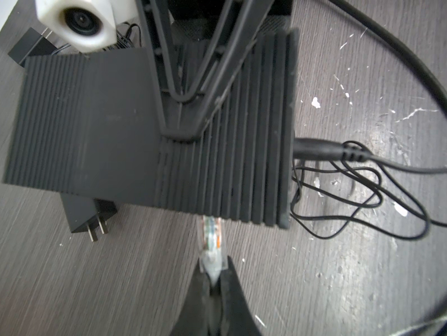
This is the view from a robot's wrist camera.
Estimate the extra distance from the camera to point (302, 22) compared with point (126, 91). Round it. -> 0.12m
Relative to the camera, is point (144, 27) nearer than point (77, 229)? (Y/N) -> Y
Has the two-prong power adapter at (89, 215) got more than 0.079m of space between it and the camera? (Y/N) -> Y
What is the direct line distance between point (144, 27) and the two-prong power adapter at (89, 215)? Round it. -> 0.17m
Checking: how far is point (403, 70) from my camera right now? Round it. -> 0.18m
